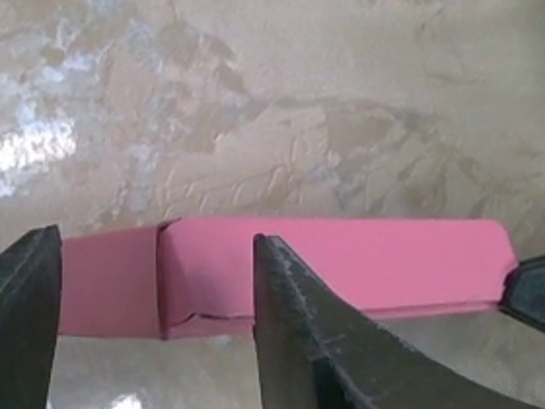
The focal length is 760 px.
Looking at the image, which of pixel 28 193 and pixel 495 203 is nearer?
pixel 28 193

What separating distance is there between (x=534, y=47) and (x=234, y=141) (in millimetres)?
229

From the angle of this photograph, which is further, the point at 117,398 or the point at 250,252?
the point at 117,398

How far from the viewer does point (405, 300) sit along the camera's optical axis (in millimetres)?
206

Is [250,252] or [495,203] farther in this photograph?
[495,203]

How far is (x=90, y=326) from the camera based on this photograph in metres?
0.196

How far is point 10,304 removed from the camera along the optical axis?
103 mm

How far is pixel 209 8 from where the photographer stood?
11.38 inches

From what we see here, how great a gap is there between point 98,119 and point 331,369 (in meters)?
0.182

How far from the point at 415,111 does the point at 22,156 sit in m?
0.194

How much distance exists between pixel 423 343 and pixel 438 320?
0.049ft

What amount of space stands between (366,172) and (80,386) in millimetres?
154

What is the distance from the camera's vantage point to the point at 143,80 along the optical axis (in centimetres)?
26.4

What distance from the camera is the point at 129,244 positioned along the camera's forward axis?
0.586 ft

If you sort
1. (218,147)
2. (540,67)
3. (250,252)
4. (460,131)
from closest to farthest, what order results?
(250,252)
(218,147)
(460,131)
(540,67)

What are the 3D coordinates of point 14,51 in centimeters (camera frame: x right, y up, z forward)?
(-8.3, 4.9, 23.4)

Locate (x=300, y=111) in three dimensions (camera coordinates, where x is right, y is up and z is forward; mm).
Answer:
(11, 38, 310)

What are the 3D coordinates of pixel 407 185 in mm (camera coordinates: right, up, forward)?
(59, 9, 344)

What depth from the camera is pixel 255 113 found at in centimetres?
29.5

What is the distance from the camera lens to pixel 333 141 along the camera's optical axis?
1.049 feet

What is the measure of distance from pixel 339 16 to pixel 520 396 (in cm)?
19.1

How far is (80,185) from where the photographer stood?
242mm

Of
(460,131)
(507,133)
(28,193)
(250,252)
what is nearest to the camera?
(250,252)
